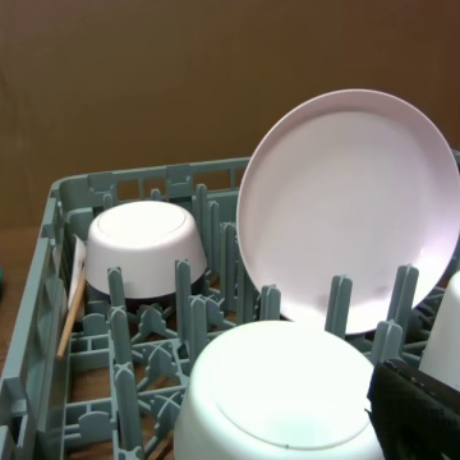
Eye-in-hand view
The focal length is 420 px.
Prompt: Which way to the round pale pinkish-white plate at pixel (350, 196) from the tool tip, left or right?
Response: right

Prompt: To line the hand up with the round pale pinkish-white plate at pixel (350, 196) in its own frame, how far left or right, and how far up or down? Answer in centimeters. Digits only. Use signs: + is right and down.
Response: 13.6, 4.1

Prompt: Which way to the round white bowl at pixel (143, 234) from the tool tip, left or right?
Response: left

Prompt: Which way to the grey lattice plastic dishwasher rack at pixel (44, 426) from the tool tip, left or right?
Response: left

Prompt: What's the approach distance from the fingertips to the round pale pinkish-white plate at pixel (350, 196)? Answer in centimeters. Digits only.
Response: 23.5

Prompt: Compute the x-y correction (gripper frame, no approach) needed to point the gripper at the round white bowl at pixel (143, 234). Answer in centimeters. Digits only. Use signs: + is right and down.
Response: -2.8, 7.9

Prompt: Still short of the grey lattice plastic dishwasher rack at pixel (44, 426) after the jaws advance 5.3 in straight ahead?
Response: No.

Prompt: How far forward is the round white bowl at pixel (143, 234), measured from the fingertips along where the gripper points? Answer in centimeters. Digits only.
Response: 24.5

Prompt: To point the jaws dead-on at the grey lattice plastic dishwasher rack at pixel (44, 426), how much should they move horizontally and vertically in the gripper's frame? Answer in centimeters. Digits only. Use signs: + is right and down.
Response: -7.4, 12.5

